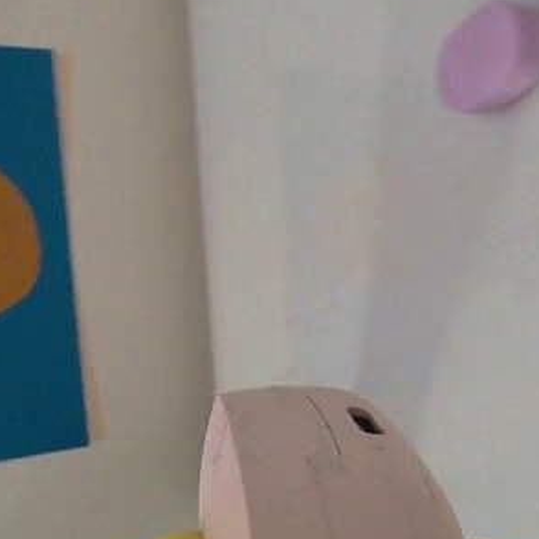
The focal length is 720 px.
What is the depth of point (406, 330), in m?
0.447
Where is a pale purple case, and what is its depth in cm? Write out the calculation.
Pixel: (495, 57)
Endpoints: (495, 0), (495, 110)
Size in pixels = 110 - 0 = 110 px
Physical size ~ 4.8 cm
Depth = focal length * physical size / size in pixels = 720 * 4.8 / 110 = 31.4 cm
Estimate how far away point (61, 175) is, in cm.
74.0
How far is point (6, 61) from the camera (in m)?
0.709
